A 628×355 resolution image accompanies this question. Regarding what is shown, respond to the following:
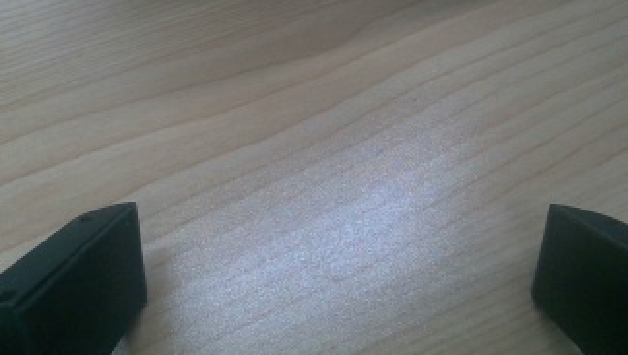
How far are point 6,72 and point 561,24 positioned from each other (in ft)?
0.806

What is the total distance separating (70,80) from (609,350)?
0.201 metres

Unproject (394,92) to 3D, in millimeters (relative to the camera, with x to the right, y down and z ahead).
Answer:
(33, -35, 176)

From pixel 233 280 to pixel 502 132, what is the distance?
0.117 metres

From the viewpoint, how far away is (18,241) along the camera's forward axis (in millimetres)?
134

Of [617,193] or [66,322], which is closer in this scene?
[66,322]

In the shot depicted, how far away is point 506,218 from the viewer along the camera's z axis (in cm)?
15.0

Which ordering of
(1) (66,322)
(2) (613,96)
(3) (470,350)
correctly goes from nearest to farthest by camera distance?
(1) (66,322) < (3) (470,350) < (2) (613,96)

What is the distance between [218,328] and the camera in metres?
0.131

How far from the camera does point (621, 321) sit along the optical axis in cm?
7.8

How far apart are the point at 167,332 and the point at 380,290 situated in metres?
0.069

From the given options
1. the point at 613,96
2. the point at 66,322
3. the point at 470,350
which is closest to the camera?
the point at 66,322

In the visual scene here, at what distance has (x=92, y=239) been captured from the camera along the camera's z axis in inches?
3.29

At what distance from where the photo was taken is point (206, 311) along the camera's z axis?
0.439ft

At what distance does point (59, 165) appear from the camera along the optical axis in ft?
0.516

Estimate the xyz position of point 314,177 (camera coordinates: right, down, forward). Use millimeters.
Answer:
(0, 0, 160)

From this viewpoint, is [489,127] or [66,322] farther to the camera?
[489,127]

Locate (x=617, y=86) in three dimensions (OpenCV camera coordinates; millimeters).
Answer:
(125, -37, 178)

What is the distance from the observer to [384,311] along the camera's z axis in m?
0.137

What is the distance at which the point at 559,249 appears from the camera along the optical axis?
93mm

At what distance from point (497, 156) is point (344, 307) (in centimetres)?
8.1

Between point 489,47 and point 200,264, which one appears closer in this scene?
point 200,264

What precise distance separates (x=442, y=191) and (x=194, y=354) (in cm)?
10.3
